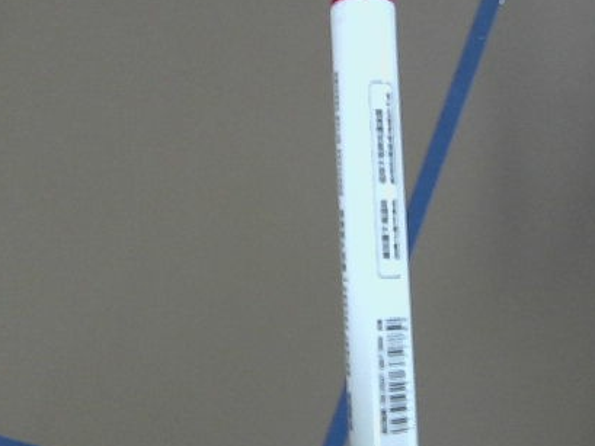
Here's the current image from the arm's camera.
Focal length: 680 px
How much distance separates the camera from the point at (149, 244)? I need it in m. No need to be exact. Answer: About 0.30 metres.
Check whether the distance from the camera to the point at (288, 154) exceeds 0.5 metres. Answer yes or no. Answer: no
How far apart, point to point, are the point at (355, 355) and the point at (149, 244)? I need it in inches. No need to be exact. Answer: Looks like 7 inches.
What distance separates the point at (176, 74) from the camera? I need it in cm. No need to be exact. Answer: About 30 centimetres from the camera.
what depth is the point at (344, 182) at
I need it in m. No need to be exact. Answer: The depth is 0.14 metres.
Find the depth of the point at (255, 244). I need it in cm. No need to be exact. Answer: 31 centimetres.
